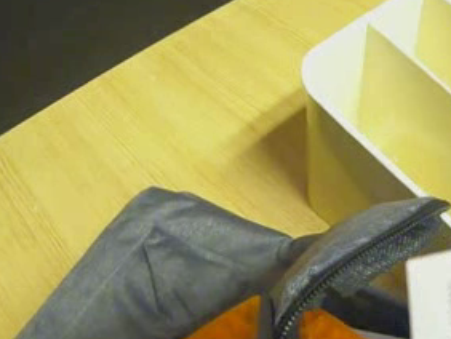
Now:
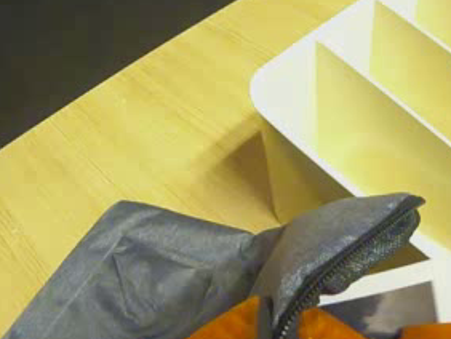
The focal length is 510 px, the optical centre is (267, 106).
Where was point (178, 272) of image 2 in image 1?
[212, 272]
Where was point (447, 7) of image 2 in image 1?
out of view
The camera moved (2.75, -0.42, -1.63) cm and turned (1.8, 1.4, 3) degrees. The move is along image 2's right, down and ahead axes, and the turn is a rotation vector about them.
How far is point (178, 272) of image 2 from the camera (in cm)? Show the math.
In image 1: (212, 272)
Lens distortion: too large to triangulate
Estimated depth ~ 44.4 cm
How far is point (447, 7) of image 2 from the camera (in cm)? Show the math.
In image 1: out of view, so can't triangulate
Estimated depth ~ 50.4 cm
